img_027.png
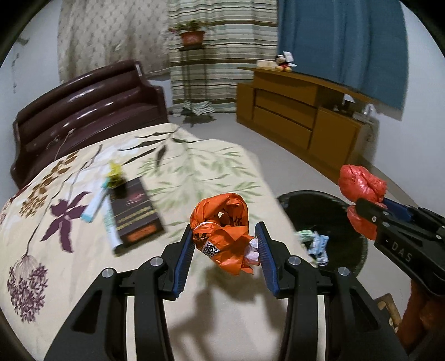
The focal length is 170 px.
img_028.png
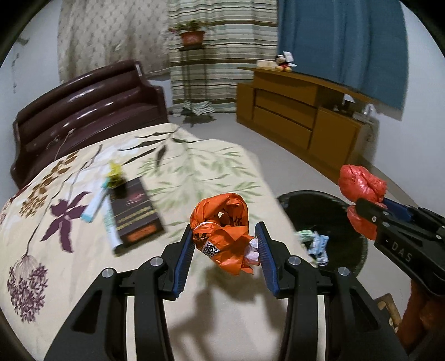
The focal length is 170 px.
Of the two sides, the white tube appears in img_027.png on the left.
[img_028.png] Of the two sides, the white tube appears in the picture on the left.
